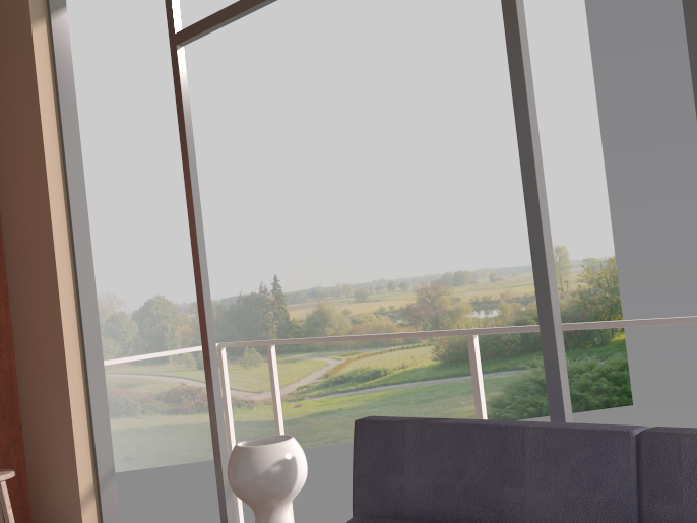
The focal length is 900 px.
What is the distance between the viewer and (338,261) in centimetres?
2137

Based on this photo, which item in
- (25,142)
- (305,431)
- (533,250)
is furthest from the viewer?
(305,431)

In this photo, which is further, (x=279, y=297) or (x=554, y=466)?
(x=279, y=297)

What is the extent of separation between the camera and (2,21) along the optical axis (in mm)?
4611

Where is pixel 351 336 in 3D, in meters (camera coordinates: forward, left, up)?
(4.14, -0.01, -0.34)

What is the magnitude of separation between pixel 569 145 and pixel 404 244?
4709 mm

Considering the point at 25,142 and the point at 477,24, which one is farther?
the point at 477,24

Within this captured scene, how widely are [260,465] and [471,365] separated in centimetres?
140

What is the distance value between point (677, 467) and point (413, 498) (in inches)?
28.0

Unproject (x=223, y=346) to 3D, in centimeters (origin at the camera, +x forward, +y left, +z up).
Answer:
(489, 67, -46)

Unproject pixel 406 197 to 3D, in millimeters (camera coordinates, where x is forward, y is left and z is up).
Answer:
(21509, -1401, 1532)

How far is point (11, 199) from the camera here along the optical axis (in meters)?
4.66

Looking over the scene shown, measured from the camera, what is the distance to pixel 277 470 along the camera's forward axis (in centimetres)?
245

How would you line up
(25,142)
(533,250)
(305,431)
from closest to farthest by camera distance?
(533,250) → (25,142) → (305,431)

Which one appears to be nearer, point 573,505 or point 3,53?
point 573,505

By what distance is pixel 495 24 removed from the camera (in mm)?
21751

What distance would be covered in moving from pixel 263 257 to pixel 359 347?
3.10 meters

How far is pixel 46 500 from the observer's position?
459 cm

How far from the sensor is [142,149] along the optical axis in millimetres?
21232

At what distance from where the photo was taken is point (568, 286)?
21.6 m

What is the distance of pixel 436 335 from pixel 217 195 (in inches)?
707

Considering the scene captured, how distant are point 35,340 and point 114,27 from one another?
18139 millimetres

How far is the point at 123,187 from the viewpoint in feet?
69.5
